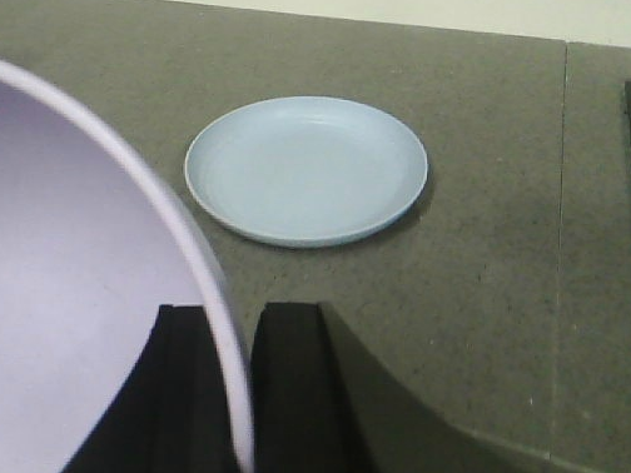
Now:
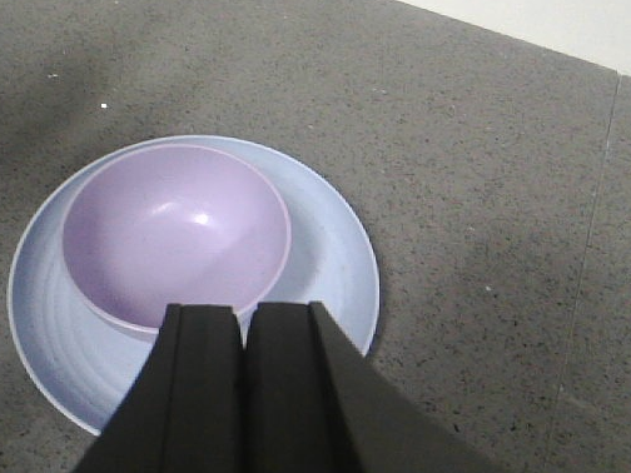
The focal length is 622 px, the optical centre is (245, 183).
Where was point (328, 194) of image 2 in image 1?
[380, 116]
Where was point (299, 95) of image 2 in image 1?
[343, 81]
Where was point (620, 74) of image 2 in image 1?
[567, 41]
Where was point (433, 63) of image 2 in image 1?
[432, 53]
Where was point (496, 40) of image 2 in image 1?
[474, 36]
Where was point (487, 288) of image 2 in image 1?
[500, 157]
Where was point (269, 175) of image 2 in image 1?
[337, 116]
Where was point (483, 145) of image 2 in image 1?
[479, 90]
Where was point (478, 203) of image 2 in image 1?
[483, 118]
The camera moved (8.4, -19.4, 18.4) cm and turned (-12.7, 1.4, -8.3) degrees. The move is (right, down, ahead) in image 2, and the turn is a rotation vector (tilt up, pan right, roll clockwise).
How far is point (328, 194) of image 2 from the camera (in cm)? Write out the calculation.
In image 1: (380, 116)
Lens distortion: small
Corrected for the turn = (380, 116) rotated by (12.7, -1.4, 8.3) degrees = (389, -8)
Parallax in y = -8 - 194 = -202 px
Pixels from centre = -8 - 183 = -191 px
Depth = (focal length * move down - pixels from centre * move ahead) / parallax = (622 * (-19.4) - (-191) * 18.4) / (-202) = (-12066.8 - (-3514.4)) / (-202) = -8552.4 / (-202) = 42.3 cm
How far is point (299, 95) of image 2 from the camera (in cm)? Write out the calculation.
In image 1: (343, 81)
Lens distortion: small
Corrected for the turn = (343, 81) rotated by (12.7, -1.4, 8.3) degrees = (358, -52)
Parallax in y = -52 - 95 = -147 px
Pixels from centre = -52 - 183 = -235 px
Depth = (focal length * move down - pixels from centre * move ahead) / parallax = (622 * (-19.4) - (-235) * 18.4) / (-147) = (-12066.8 - (-4324)) / (-147) = -7742.8 / (-147) = 52.7 cm
